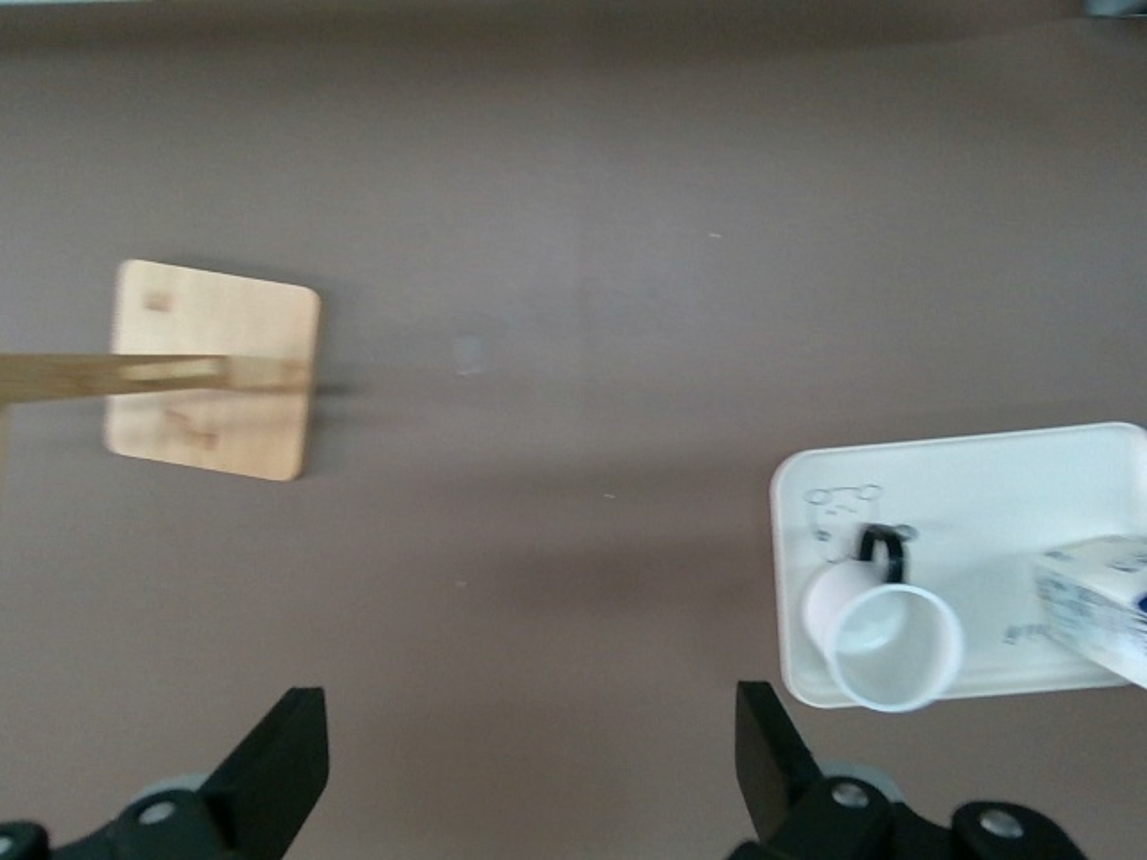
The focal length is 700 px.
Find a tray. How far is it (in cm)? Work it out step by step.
Pixel: (981, 502)
Edge pixels: (955, 437), (975, 696)
Size in pixels = sqrt((975 - 955)^2 + (696 - 437)^2) = 260 px
Actual size: about 22.2 cm
Depth = focal length * actual size / size in pixels = 700 * 22.2 / 260 = 59.8 cm
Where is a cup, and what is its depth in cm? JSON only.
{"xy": [889, 640], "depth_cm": 58.3}
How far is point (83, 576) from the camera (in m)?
0.59
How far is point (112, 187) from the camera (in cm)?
55.8
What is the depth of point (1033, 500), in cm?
56.5
